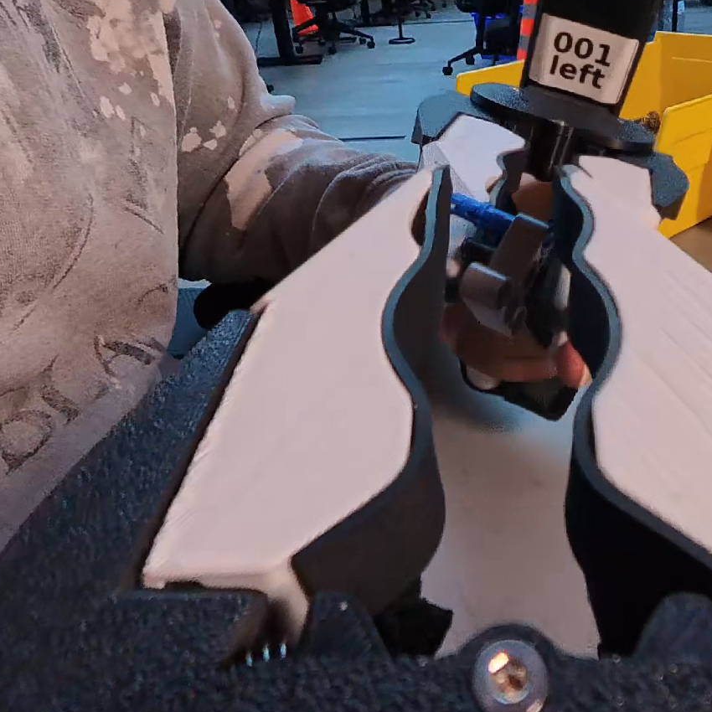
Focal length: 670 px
Q: Need depth of point (43, 212) from the camera.
A: Depth: 10.0 in.
Q: How far back from the lens is point (70, 453)?
A: Depth: 10.6 in.
Q: Tell me the distance between the camera and point (534, 618).
A: About 9.1 in.
Q: Could you estimate how far point (324, 497) is from the camera?
A: About 3.0 in from the camera.
Q: Let me know the depth of point (374, 217).
A: Roughly 4.6 in from the viewpoint.
